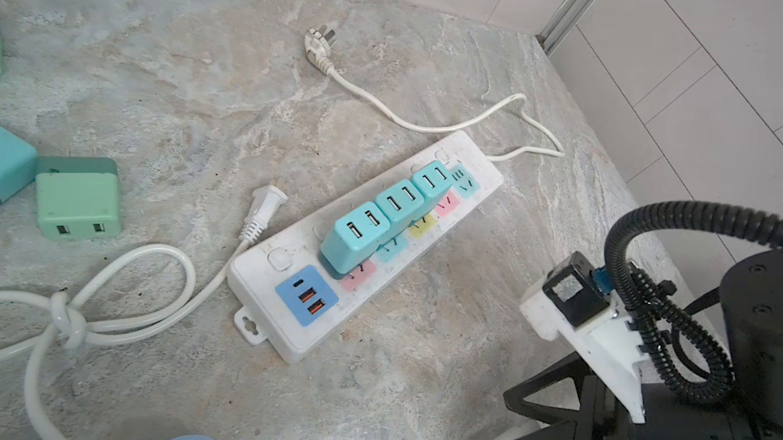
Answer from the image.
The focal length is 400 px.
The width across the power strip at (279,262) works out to 7.8 centimetres.
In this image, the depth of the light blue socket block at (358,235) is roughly 26.9 centimetres.
